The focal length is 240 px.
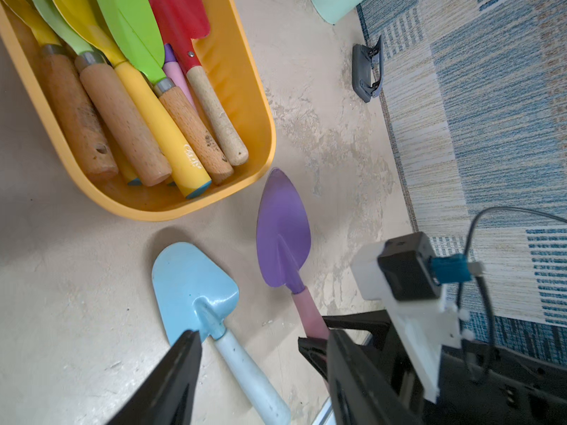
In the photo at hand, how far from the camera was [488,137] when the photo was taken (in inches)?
20.25

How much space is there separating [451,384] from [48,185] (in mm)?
314

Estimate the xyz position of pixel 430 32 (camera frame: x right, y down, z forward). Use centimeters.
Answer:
(30.7, -35.7, 51.9)

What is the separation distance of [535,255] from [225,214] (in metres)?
0.645

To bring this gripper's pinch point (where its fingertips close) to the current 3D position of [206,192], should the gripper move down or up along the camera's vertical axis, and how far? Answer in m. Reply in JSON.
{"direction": "up", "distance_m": 0.063}

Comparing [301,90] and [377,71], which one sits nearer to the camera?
[301,90]

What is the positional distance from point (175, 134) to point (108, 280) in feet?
0.378

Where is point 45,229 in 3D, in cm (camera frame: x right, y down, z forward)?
(-16.2, 1.1, 15.0)

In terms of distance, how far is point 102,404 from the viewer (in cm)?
16.3

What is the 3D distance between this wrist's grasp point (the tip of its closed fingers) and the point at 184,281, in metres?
0.130

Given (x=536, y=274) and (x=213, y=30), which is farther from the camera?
(x=536, y=274)

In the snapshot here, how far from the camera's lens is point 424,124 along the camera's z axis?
578 millimetres

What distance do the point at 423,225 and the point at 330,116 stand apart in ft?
1.353

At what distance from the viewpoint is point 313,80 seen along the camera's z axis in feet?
1.276

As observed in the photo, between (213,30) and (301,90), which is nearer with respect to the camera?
(213,30)

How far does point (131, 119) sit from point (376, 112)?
519 mm

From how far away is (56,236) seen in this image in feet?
0.504

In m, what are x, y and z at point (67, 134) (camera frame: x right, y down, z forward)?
(-0.139, -0.047, 0.141)

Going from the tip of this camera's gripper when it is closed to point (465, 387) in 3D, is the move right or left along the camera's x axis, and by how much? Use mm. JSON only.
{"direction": "right", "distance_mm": 133}

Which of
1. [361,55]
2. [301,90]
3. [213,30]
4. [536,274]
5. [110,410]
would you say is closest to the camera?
[110,410]

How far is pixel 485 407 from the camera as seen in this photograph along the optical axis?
6.72 inches

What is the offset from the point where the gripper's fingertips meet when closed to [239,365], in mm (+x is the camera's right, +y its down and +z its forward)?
(-35, 86, 127)

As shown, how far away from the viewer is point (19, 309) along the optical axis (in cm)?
13.8

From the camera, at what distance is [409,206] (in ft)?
2.128

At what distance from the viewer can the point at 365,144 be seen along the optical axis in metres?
0.486

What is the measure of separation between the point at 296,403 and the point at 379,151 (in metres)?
0.453

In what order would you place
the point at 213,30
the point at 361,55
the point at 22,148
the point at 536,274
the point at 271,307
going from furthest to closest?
1. the point at 536,274
2. the point at 361,55
3. the point at 271,307
4. the point at 213,30
5. the point at 22,148
